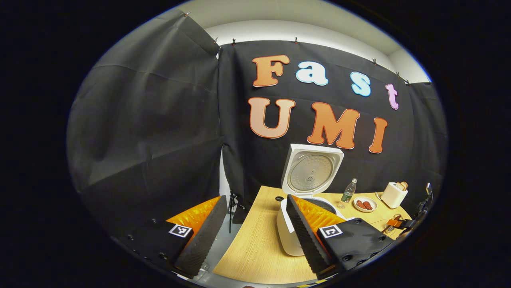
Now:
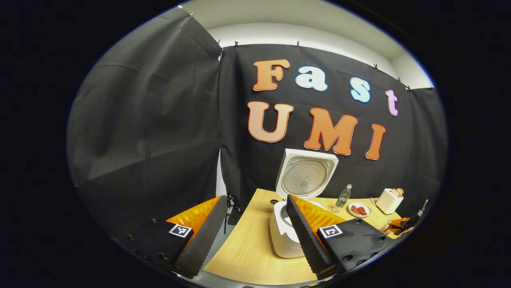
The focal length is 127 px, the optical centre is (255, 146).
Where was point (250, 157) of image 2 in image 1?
[253, 154]
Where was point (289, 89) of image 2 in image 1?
[289, 85]
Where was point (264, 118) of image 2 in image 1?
[266, 114]
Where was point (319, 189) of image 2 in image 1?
[326, 184]
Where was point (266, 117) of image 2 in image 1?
[267, 113]
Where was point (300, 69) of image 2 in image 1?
[300, 65]
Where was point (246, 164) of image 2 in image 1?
[249, 162]
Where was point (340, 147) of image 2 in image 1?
[343, 141]
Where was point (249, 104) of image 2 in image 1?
[250, 100]
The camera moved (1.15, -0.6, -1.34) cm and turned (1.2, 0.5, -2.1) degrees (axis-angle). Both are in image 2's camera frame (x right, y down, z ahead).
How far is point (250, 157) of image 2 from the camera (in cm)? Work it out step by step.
Same point in image 1: (253, 154)
Lens distortion: small
Without the rotation = (253, 154) rotated by (-1.2, -0.5, 2.1) degrees = (252, 157)
Disparity in x = 252 - 250 = 2 px, too small to triangulate
Depth: about 100.5 cm
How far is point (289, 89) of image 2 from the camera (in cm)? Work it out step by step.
Same point in image 1: (289, 85)
Lens distortion: too large to triangulate
Depth: about 78.9 cm
